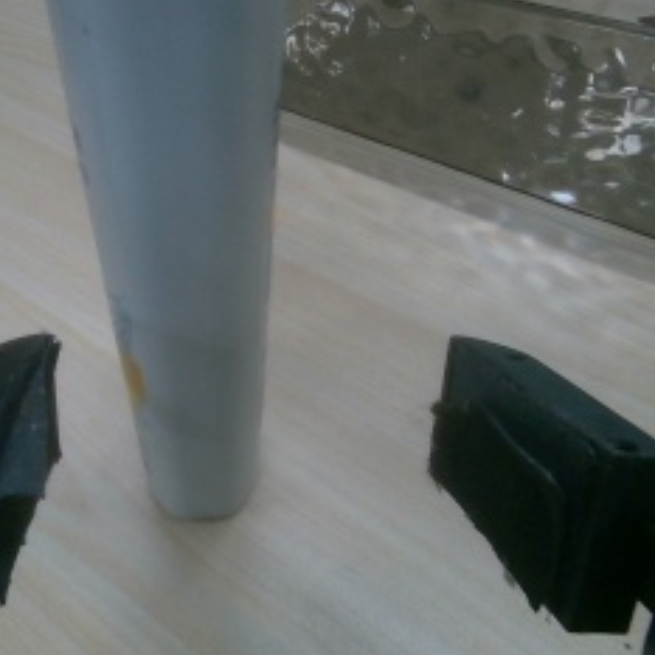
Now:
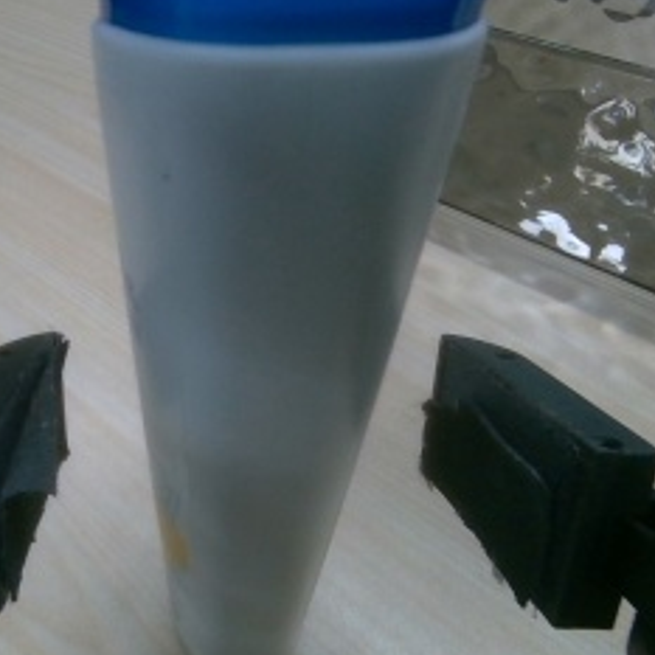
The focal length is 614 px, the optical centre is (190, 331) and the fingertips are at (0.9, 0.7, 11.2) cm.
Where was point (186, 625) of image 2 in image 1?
[156, 481]
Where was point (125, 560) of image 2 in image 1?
[105, 443]
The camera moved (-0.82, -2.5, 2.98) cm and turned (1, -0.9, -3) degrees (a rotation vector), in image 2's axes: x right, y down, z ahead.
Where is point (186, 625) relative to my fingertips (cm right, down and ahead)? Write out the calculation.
In image 1: (156, 481)
Lens distortion: small
With the camera's turn undone = (156, 481) rotated by (-1, 0.9, 3) degrees = (157, 491)
Disparity in y = 491 - 625 = -134 px
Pixels from centre = 491 - 331 = 160 px
Depth = (focal length * move down - pixels from centre * move ahead) / disparity = (614 * (-2.5) - 160 * 2.98) / (-134) = (-1535 - 476.8) / (-134) = -2011.8 / (-134) = 15.0 cm
Right of the camera = (x - centre x) * depth / focal length = (186 - 190) * 15.0 / 614 = -0.1 cm
Down from the camera = (y - centre y) * depth / focal length = (625 - 331) * 15.0 / 614 = 7.2 cm
Offset = (right, down, depth) - fingertips = (-0.1, 7.2, 15.0) - (0.9, 0.7, 11.2) = (-1.0, 6.5, 3.8) cm
Between the fingers? no
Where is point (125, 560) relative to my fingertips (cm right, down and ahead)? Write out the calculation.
In image 1: (105, 443)
Lens distortion: small
With the camera's turn undone = (105, 443) rotated by (-1, 0.9, 3) degrees = (109, 449)
Disparity in y = 449 - 560 = -111 px
Pixels from centre = 449 - 331 = 118 px
Depth = (focal length * move down - pixels from centre * move ahead) / disparity = (614 * (-2.5) - 118 * 2.98) / (-111) = (-1535 - 351.64) / (-111) = -1886.64 / (-111) = 17.0 cm
Right of the camera = (x - centre x) * depth / focal length = (125 - 190) * 17.0 / 614 = -1.8 cm
Down from the camera = (y - centre y) * depth / focal length = (560 - 331) * 17.0 / 614 = 6.3 cm
Offset = (right, down, depth) - fingertips = (-1.8, 6.3, 17.0) - (0.9, 0.7, 11.2) = (-2.7, 5.6, 5.8) cm
Between the fingers? no
